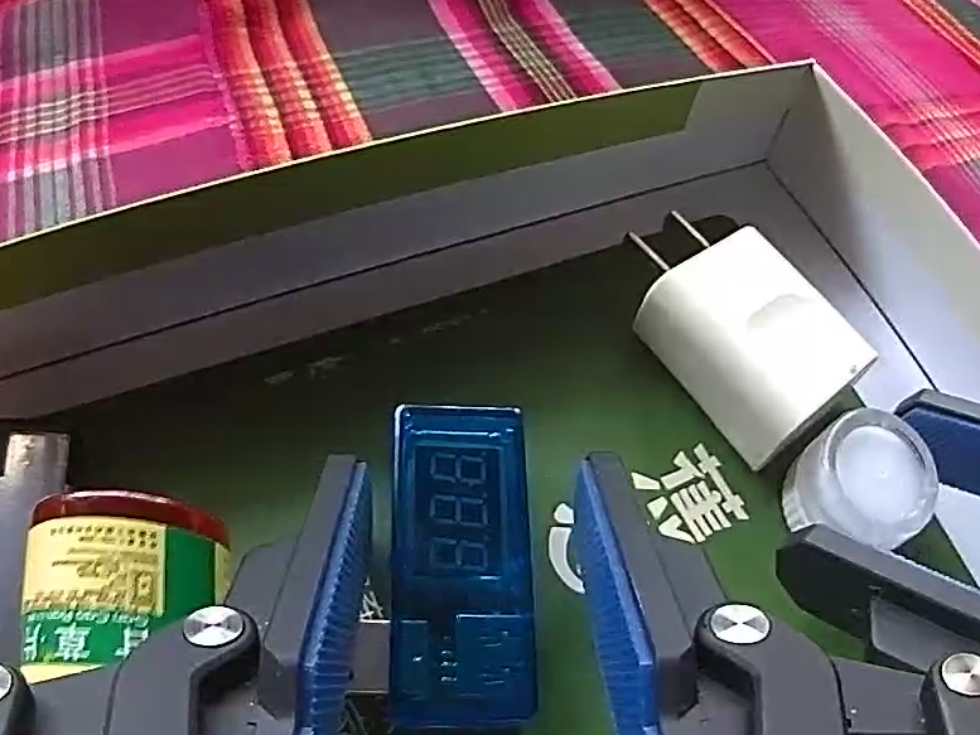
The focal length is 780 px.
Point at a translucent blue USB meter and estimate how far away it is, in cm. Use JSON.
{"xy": [464, 641], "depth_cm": 10.5}
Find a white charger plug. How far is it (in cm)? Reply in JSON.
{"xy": [744, 333], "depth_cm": 13.8}
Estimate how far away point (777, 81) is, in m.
0.171
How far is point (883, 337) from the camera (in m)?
0.167
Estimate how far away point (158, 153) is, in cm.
18.1
